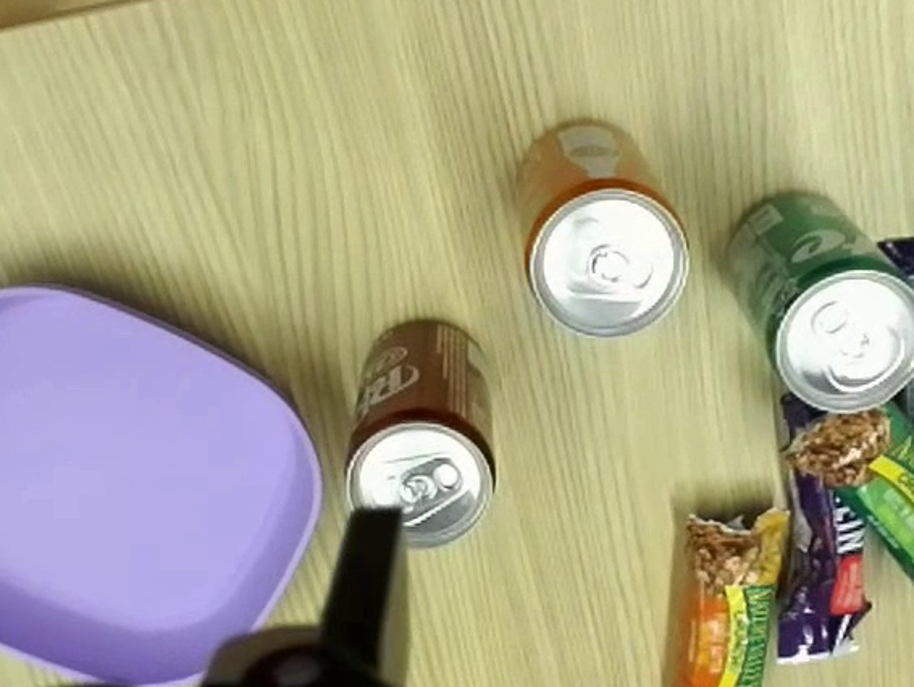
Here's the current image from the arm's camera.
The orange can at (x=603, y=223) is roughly 5.1 centimetres across.
